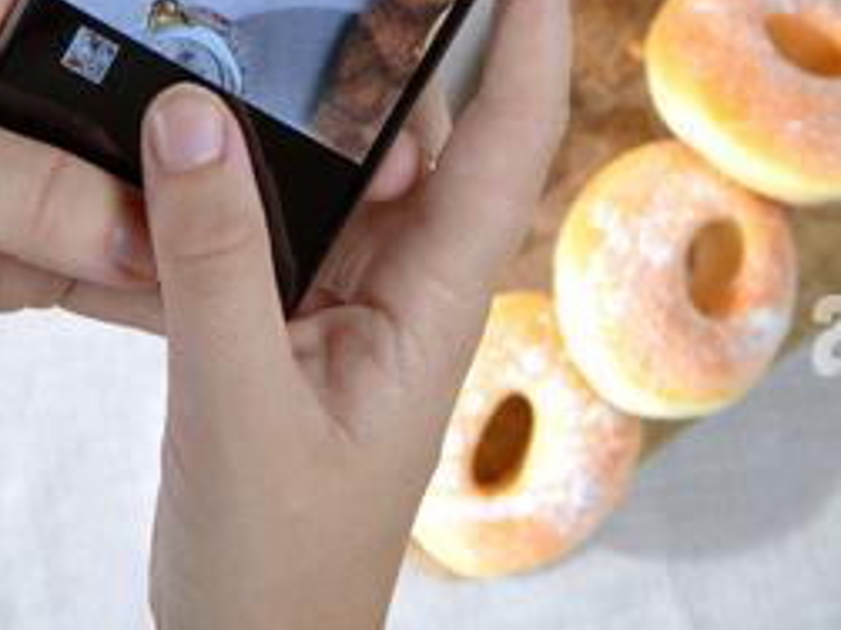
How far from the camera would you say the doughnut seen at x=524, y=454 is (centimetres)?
About 105.5 centimeters.
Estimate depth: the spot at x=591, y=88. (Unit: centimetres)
About 107.2 centimeters.
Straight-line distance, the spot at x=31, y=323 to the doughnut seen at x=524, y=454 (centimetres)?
About 21.4 centimeters.
